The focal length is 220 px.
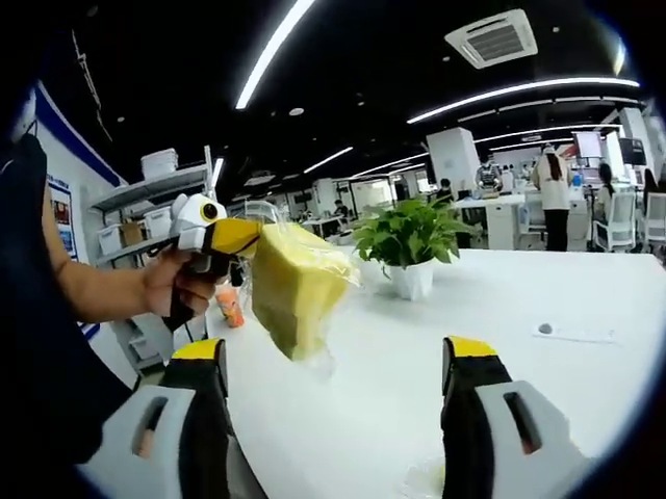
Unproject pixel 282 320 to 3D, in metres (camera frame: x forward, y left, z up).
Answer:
(0.138, 0.035, -0.051)

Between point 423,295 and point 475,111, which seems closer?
point 423,295

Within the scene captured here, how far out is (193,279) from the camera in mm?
221

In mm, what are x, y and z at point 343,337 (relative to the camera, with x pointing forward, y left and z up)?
(571, -26, -256)

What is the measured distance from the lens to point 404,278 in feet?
2.164

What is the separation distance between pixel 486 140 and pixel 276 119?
572.0 centimetres

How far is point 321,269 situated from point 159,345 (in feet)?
4.110

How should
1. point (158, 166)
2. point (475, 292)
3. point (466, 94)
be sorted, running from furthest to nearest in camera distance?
point (466, 94) → point (158, 166) → point (475, 292)

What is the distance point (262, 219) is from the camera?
0.546 ft

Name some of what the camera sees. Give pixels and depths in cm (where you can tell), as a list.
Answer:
- white table (542,375)
- potted plant (408,247)
- clear plastic bag (317,272)
- yellow silicone block (292,288): 12.6 cm

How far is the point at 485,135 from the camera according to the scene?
450.9cm

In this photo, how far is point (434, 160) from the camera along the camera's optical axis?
16.589 feet

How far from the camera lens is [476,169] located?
4543 mm

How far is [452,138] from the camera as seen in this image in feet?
14.810

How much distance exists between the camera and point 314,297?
0.128 m

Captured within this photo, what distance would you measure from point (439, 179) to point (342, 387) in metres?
5.804

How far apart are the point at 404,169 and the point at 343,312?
5.691 metres

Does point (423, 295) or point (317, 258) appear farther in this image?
point (423, 295)
